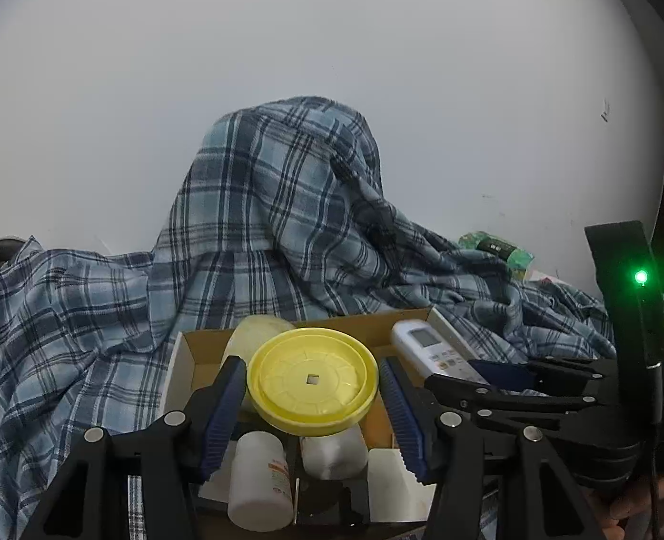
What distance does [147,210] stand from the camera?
338mm

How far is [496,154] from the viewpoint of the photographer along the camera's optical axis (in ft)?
1.63

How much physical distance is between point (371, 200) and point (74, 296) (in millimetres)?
308

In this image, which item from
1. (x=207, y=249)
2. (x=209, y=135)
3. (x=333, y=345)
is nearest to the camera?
(x=333, y=345)

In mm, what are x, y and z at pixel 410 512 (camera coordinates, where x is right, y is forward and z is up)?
(47, 118, -134)

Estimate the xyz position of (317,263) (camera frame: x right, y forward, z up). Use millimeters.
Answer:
(-14, 279, 6)

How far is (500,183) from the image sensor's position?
0.54 m

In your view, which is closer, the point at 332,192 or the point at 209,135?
the point at 209,135

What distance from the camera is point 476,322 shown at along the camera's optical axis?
1.001 ft

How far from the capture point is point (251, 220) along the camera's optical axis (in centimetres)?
24.6

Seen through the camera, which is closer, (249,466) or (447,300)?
(249,466)

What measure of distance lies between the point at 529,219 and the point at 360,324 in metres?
0.63

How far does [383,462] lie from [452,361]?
8.6 cm

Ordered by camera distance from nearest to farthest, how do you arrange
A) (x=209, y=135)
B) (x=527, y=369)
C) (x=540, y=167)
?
(x=527, y=369), (x=209, y=135), (x=540, y=167)

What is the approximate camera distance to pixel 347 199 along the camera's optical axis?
0.28 meters

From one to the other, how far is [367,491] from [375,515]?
1.6cm

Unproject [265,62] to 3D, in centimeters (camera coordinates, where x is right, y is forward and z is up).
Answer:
(-8.1, 30.6, 27.4)

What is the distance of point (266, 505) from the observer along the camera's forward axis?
0.330ft

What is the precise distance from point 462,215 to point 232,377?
0.55 m

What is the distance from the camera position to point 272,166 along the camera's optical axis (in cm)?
23.3

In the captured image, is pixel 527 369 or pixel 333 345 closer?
pixel 333 345

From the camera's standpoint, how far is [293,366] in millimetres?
122

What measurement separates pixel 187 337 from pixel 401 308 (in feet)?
0.77
